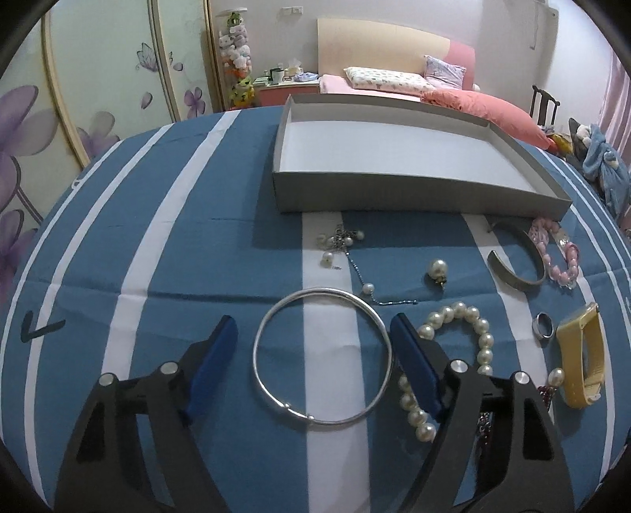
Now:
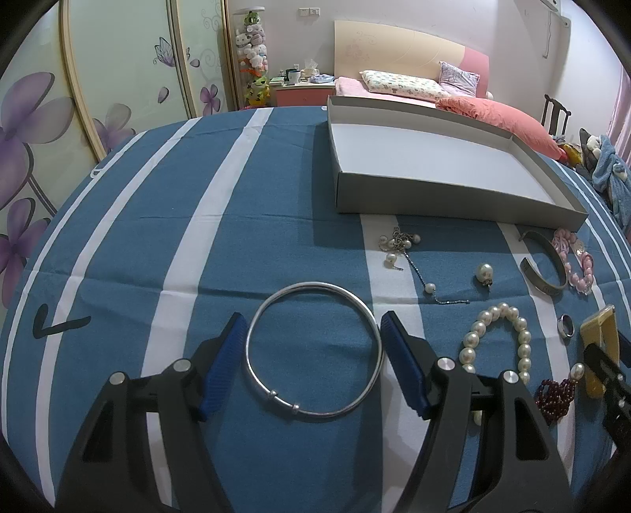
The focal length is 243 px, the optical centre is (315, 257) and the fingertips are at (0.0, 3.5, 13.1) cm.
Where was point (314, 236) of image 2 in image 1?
[253, 238]
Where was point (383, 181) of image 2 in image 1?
[325, 177]
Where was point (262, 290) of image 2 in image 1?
[198, 292]
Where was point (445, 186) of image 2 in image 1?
[399, 177]
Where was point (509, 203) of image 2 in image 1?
[477, 192]
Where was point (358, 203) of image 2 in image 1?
[298, 202]
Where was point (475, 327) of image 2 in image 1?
[421, 331]
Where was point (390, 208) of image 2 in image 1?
[336, 205]
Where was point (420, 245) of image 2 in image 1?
[364, 242]
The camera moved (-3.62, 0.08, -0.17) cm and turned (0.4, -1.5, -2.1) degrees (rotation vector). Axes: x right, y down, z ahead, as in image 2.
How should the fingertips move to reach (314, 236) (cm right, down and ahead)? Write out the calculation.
Same point in image 1: (253, 238)
Lens distortion: small
With the camera's turn undone = (253, 238) rotated by (-0.4, 1.5, 2.1) degrees = (260, 238)
Parallax in x = 260 − 314 = -54 px
Pixels from centre = 260 − 315 = -55 px
Depth = (focal length × move right − pixels from centre × move ahead) / parallax = (243 × (-3.62) − (-55) × (-0.17)) / (-54) = (-879.66 − 9.35) / (-54) = -889.01 / (-54) = 16.5 cm
Right of the camera = (x − centre x) × depth / focal length = (314 − 315) × 16.5 / 243 = -0.1 cm
Down from the camera = (y − centre y) × depth / focal length = (236 − 257) × 16.5 / 243 = -1.4 cm
From the fingertips = (right, down, depth) − fingertips = (-0.1, -1.4, 16.5) − (0.0, 3.5, 13.1) = (-0.1, -4.9, 3.4) cm
Would closing now pinch that exact spot? no
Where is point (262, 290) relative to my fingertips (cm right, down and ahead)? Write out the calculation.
Same point in image 1: (198, 292)
Lens distortion: too large to triangulate
Depth ≈ 13.6 cm
Right of the camera = (x − centre x) × depth / focal length = (262 − 315) × 13.6 / 243 = -3.0 cm
Down from the camera = (y − centre y) × depth / focal length = (290 − 257) × 13.6 / 243 = 1.8 cm
From the fingertips = (right, down, depth) − fingertips = (-3.0, 1.8, 13.6) − (0.0, 3.5, 13.1) = (-3.0, -1.7, 0.5) cm
Would closing now pinch that exact spot? maybe
